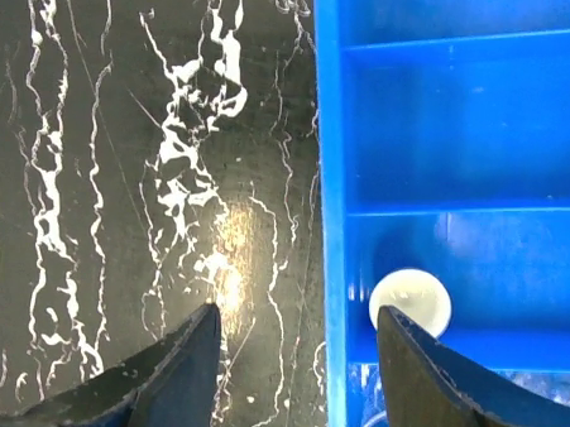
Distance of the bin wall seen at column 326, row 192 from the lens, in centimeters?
around 23.6 cm
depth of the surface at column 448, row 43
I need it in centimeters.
around 24.5 cm
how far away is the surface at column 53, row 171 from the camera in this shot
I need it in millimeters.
around 363 mm
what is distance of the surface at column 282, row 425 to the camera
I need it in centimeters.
around 34.8 cm
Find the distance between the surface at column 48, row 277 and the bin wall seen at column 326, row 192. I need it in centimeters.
around 25.0 cm
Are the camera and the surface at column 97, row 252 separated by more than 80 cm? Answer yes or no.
no
